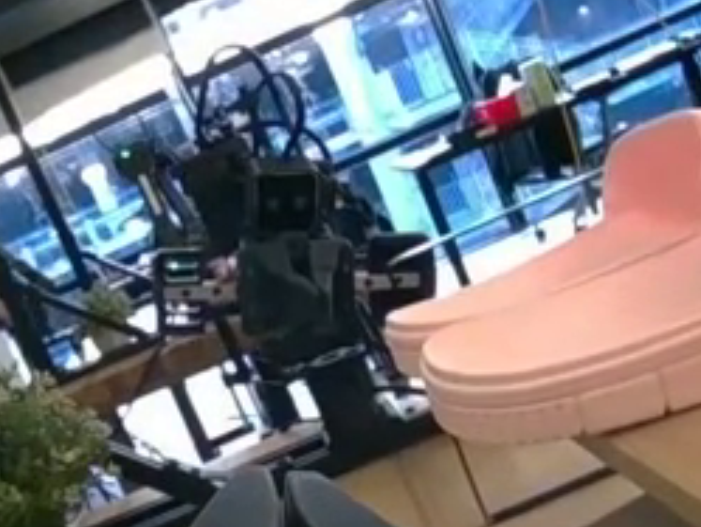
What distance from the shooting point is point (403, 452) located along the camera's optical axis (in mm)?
753

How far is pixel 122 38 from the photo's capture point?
4481 mm

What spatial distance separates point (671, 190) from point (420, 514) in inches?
12.10

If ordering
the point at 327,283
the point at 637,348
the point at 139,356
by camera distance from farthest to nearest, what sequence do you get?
the point at 139,356, the point at 327,283, the point at 637,348

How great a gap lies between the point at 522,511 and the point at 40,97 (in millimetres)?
4339

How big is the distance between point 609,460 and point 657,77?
4296mm

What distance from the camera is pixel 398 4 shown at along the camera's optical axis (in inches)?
175.27

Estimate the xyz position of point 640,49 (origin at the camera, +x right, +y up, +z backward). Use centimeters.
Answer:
(125.9, 93.2, -439.6)

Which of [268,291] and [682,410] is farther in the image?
[268,291]

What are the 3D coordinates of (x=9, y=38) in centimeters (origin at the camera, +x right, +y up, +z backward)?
(-168.3, 111.2, -444.4)

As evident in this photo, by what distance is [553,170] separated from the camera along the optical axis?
4.079m

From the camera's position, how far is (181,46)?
14.730ft

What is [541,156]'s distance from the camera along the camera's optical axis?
4064mm

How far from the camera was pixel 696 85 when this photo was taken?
434.6cm

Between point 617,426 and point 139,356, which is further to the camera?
point 139,356

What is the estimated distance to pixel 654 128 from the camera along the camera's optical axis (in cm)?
41.0

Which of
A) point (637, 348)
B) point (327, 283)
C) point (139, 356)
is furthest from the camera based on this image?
point (139, 356)

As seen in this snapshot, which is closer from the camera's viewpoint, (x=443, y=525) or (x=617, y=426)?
(x=617, y=426)

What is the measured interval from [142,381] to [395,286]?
1176mm

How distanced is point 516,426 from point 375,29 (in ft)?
14.172

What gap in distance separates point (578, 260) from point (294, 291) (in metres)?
0.227

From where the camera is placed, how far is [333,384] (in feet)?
2.491

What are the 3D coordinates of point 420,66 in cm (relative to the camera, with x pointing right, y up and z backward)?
(30.5, 90.4, -446.3)
